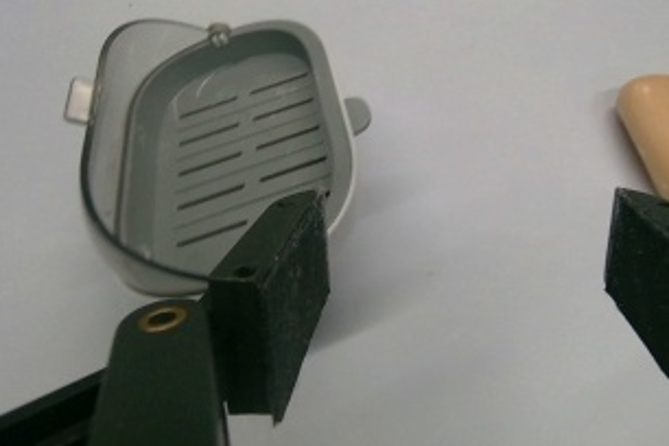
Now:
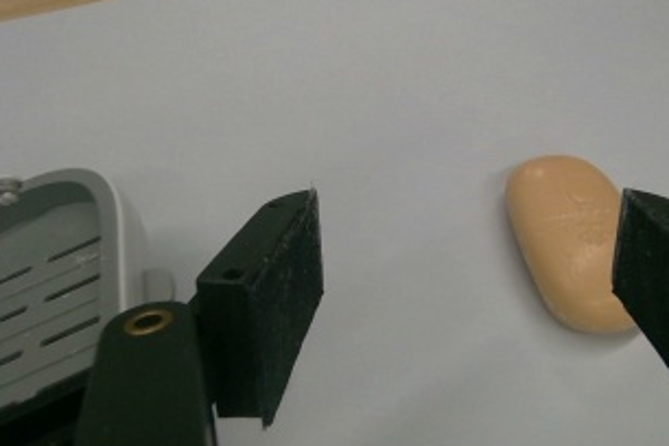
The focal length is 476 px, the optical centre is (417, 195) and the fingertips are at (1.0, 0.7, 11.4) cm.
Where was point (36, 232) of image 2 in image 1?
[240, 71]
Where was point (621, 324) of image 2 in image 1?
out of view
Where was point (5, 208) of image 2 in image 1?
[216, 49]
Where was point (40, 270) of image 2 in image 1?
[245, 99]
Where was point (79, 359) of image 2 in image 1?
[294, 158]
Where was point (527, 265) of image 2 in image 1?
[640, 156]
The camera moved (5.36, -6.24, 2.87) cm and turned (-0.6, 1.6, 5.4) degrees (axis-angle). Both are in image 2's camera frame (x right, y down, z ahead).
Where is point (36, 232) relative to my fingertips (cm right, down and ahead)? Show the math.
Match in image 1: (240, 71)
Lens distortion: small
Without the rotation = (240, 71) rotated by (0.6, -1.6, -5.4) degrees = (213, 82)
Shift in x = 213 - 36 = 177 px
Pixels from centre = 213 - 417 = -204 px
Depth = (focal length · move right - pixels from centre · move ahead) / shift = (476 · 5.36 - (-204) · 2.87) / 177 = (2551.36 - (-585.48)) / 177 = 3136.84 / 177 = 17.7 cm
Right of the camera ≈ -14.4 cm
Down from the camera ≈ 1.4 cm
Offset = (right, down, depth) - fingertips = (-14.4, 1.4, 17.7) - (1.0, 0.7, 11.4) = (-15.4, 0.7, 6.3) cm
Between the fingers? no
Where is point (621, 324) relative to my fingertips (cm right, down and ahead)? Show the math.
Match in image 1: out of view, so can't triangulate
Estimated depth ≈ 19.2 cm
Right of the camera = (x - centre x) · depth / focal length = (621 - 417) · 19.2 / 476 = 8.2 cm
Down from the camera = (y - centre y) · depth / focal length = (324 - 195) · 19.2 / 476 = 5.2 cm
Offset = (right, down, depth) - fingertips = (8.2, 5.2, 19.2) - (1.0, 0.7, 11.4) = (7.2, 4.5, 7.8) cm
Between the fingers? no
